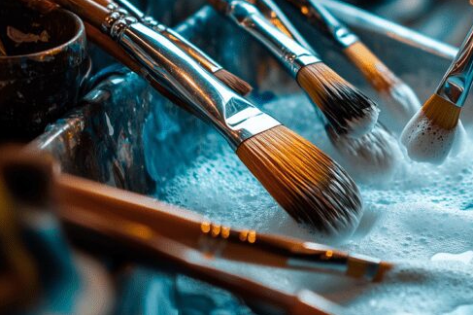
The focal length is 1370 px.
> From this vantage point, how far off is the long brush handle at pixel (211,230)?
About 19.4 in.
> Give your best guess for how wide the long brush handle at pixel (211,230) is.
About 0.4 in.
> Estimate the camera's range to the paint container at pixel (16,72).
About 21.9 in.
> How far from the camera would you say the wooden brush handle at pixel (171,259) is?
About 18.0 in.
